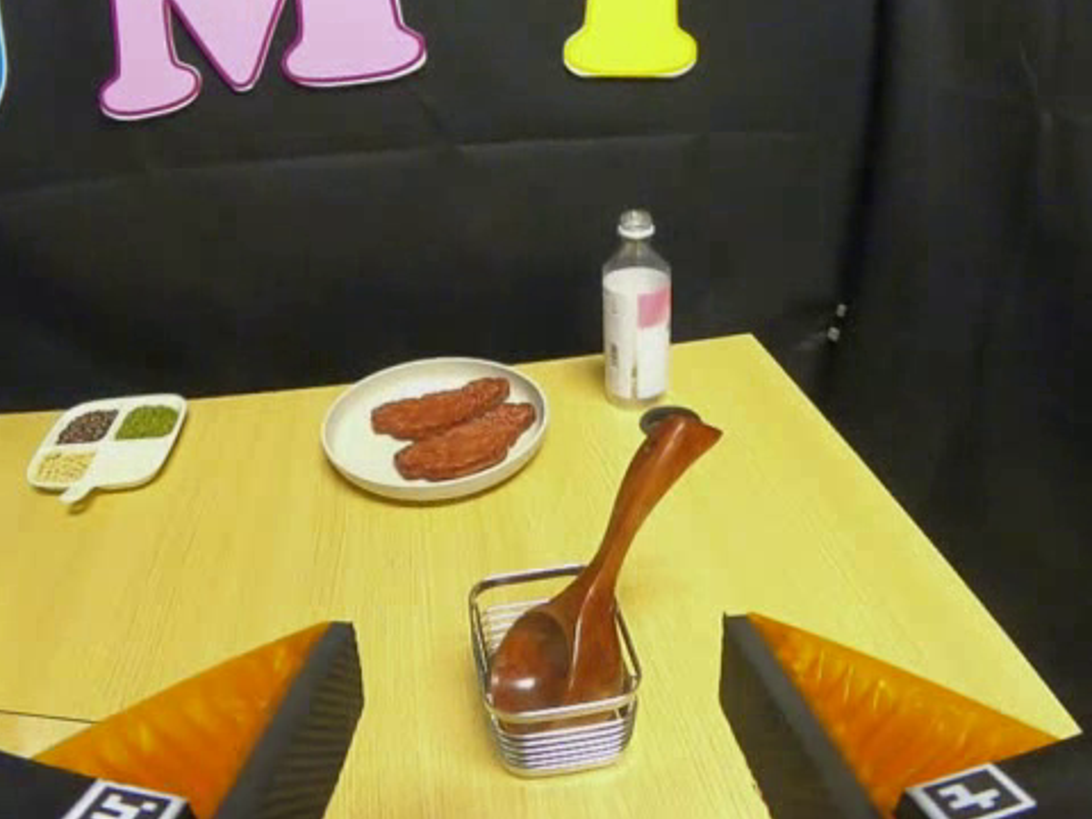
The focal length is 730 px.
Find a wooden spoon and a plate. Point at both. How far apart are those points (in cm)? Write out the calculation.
Wooden spoon: pixel (553, 667), depth ≈ 32.0 cm
Plate: pixel (360, 451), depth ≈ 62.7 cm
Gap across the image ≈ 17.1 cm
Depth gap = 62.7 - 32.0 = 30.7 cm
Distance = sqrt(gap across the image^2 + depth gap^2) = sqrt(17.1^2 + 30.7^2) = 35.1 cm
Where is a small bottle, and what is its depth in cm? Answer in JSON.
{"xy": [633, 280], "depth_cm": 62.8}
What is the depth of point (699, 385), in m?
0.695
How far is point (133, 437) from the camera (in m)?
0.651
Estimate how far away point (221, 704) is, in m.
0.102
